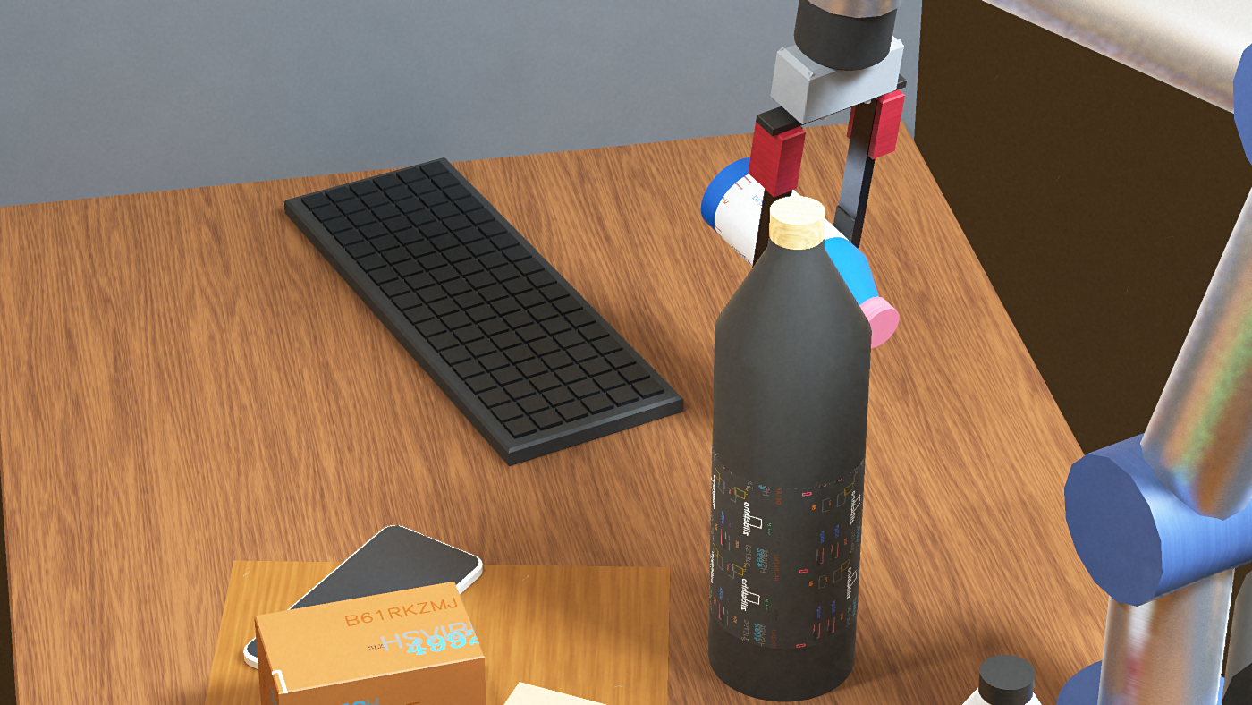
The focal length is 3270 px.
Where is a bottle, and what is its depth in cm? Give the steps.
Location: (788, 468)
Opposite edges: (711, 446), (865, 451)
Size in pixels = √((865 − 711)² + (451 − 446)²) = 154 px
True size ≈ 8.7 cm
Distance = focal length × true size ÷ size in pixels = 3270 × 8.7 ÷ 154 = 184.7 cm
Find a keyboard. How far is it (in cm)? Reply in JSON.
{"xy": [482, 310], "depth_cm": 224.1}
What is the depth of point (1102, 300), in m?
3.50
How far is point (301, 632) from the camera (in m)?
1.85
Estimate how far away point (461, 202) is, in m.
2.36
